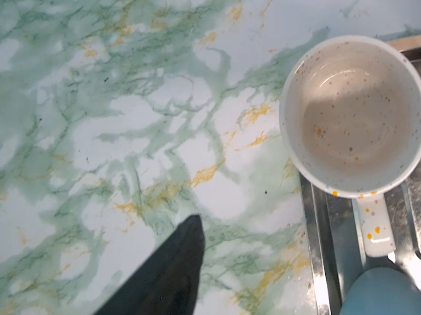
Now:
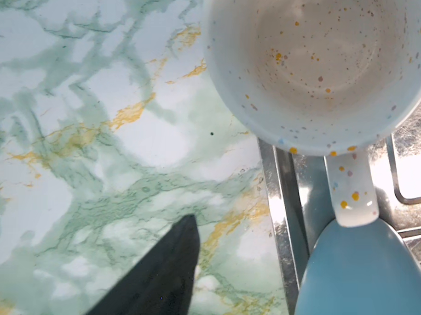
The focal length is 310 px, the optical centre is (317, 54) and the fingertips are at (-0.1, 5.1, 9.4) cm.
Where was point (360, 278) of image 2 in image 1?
[383, 308]
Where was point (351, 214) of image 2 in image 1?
[375, 244]
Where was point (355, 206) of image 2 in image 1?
[377, 238]
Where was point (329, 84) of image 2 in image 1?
[357, 153]
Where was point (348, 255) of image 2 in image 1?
[374, 294]
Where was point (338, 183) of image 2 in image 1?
[365, 220]
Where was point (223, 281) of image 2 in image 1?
out of view
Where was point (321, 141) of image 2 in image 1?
[353, 188]
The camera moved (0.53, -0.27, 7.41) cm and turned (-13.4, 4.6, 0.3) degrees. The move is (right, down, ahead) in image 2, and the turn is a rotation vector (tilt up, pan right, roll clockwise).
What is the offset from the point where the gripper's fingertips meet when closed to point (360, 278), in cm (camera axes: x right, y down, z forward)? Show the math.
Match in image 1: (383, 308)
Lens distortion: small
Without the rotation = (383, 308) rotated by (13.4, -4.6, -0.3) degrees = (351, 202)
Disparity in y = 202 - 278 = -76 px
Pixels from centre = 202 - 54 = 148 px
Depth = (focal length * move down - pixels from centre * move ahead) / disparity = (310 * (-0.27) - 148 * 7.41) / (-76) = (-83.7 - 1096.68) / (-76) = -1180.38 / (-76) = 15.5 cm
Right of the camera ~ 2.1 cm
Down from the camera ~ 10.5 cm
Offset = (right, down, depth) - fingertips = (2.1, 10.5, 15.5) - (-0.1, 5.1, 9.4) = (2.2, 5.4, 6.1) cm
Between the fingers? no
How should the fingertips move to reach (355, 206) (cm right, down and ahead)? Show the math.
Match in image 1: (377, 238)
Lens distortion: small, but non-square pixels can throw off triangulation
Depth by eye ~ 12.5 cm
Right of the camera ~ 1.5 cm
Down from the camera ~ 5.8 cm
Offset = (right, down, depth) - fingertips = (1.5, 5.8, 12.5) - (-0.1, 5.1, 9.4) = (1.6, 0.7, 3.1) cm
Between the fingers? no
